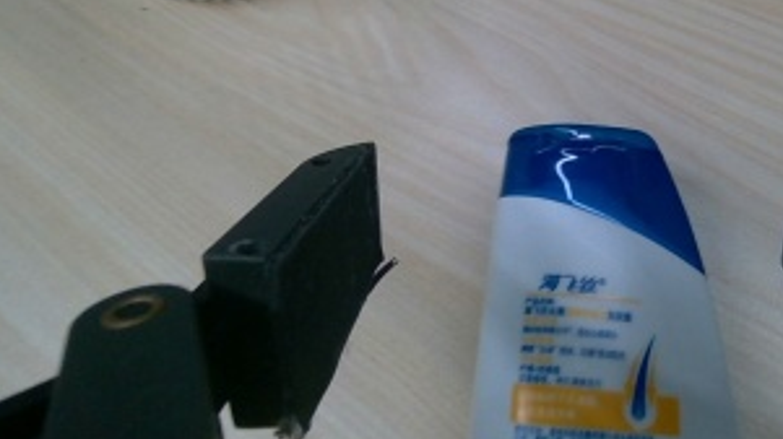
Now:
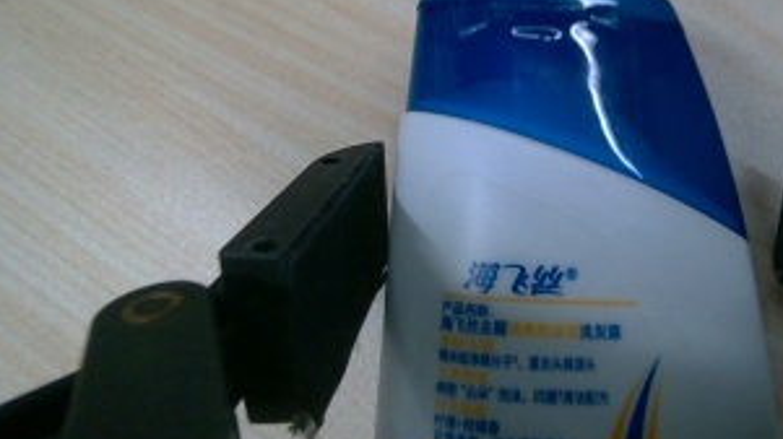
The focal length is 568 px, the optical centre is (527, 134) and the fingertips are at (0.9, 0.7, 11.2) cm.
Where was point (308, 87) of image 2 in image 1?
[419, 196]
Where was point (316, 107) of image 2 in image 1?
[424, 210]
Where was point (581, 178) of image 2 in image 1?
[606, 229]
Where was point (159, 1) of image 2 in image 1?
[325, 140]
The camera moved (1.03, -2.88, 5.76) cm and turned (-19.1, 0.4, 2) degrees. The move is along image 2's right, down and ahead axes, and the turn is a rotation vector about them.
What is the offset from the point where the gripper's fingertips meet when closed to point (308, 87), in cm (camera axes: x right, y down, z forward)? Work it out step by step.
Match in image 1: (419, 196)
Lens distortion: small
With the camera's turn undone = (419, 196) rotated by (19.1, -0.4, -2) degrees = (412, 8)
Parallax in x = 412 - 308 = 104 px
Pixels from centre = 412 - 527 = -115 px
Depth = (focal length * move right - pixels from centre * move ahead) / parallax = (568 * 1.03 - (-115) * 5.76) / 104 = (585.04 - (-662.4)) / 104 = 1247.44 / 104 = 12.0 cm
Right of the camera = (x - centre x) * depth / focal length = (308 - 527) * 12.0 / 568 = -4.6 cm
Down from the camera = (y - centre y) * depth / focal length = (87 - 134) * 12.0 / 568 = -1.0 cm
Offset = (right, down, depth) - fingertips = (-4.6, -1.0, 12.0) - (0.9, 0.7, 11.2) = (-5.5, -1.7, 0.8) cm
Is that point where the fingertips would close? no
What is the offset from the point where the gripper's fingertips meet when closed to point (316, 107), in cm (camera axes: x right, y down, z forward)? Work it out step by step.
Match in image 1: (424, 210)
Lens distortion: small
With the camera's turn undone = (424, 210) rotated by (19.1, -0.4, -2) degrees = (418, 22)
Parallax in x = 418 - 316 = 102 px
Pixels from centre = 418 - 527 = -109 px
Depth = (focal length * move right - pixels from centre * move ahead) / parallax = (568 * 1.03 - (-109) * 5.76) / 102 = (585.04 - (-627.84)) / 102 = 1212.88 / 102 = 11.9 cm
Right of the camera = (x - centre x) * depth / focal length = (316 - 527) * 11.9 / 568 = -4.4 cm
Down from the camera = (y - centre y) * depth / focal length = (107 - 134) * 11.9 / 568 = -0.6 cm
Offset = (right, down, depth) - fingertips = (-4.4, -0.6, 11.9) - (0.9, 0.7, 11.2) = (-5.3, -1.3, 0.7) cm
Is that point where the fingertips would close? no
